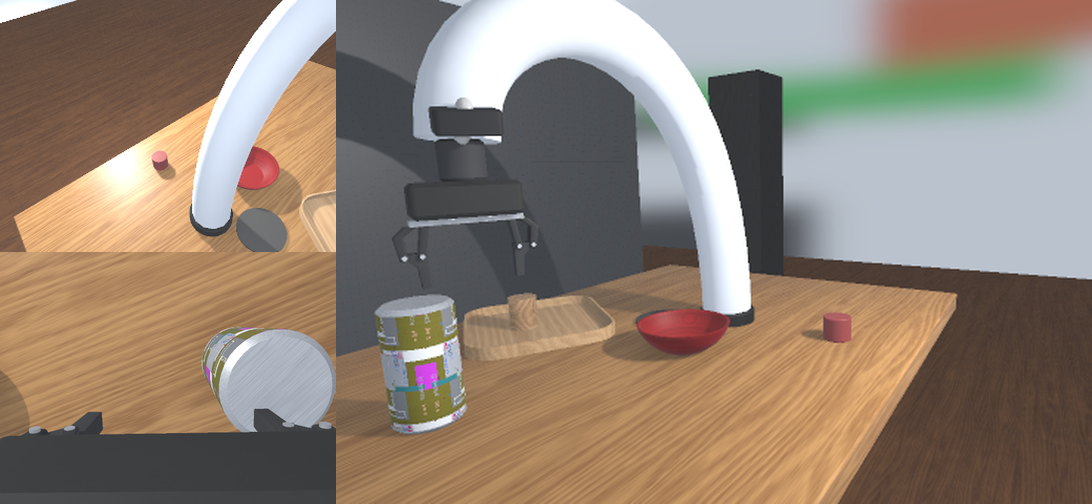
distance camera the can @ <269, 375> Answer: 15.5 centimeters
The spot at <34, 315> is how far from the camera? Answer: 27.4 centimeters
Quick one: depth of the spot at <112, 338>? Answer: 27.6 centimeters
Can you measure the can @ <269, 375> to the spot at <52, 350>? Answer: 21.4 centimeters
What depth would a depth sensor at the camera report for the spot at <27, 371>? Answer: 28.5 centimeters
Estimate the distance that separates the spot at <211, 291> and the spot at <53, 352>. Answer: 16.5 centimeters
